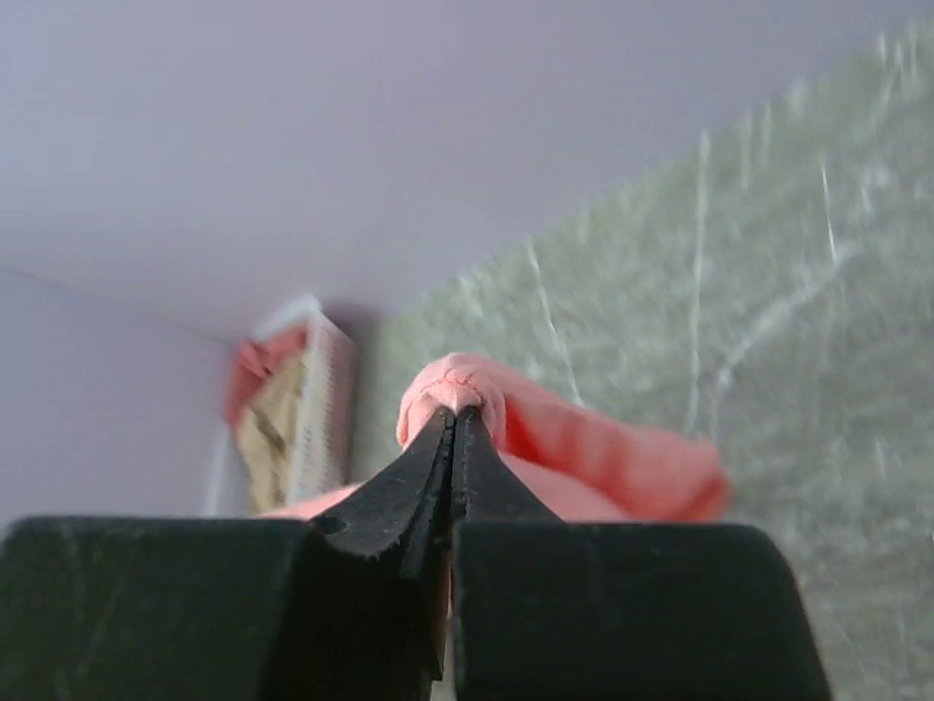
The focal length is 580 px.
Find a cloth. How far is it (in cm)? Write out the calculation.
Position in the image: (257, 361)
Edges: (238, 351), (268, 377)
Size in pixels = sqrt((268 - 238)**2 + (377 - 351)**2) = 40 px
True size ~ 7.2 cm
Depth = focal length * true size / size in pixels = 580 * 7.2 / 40 = 104.4 cm
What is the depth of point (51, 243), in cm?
76.3
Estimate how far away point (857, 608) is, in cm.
38.8
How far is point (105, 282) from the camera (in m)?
0.851
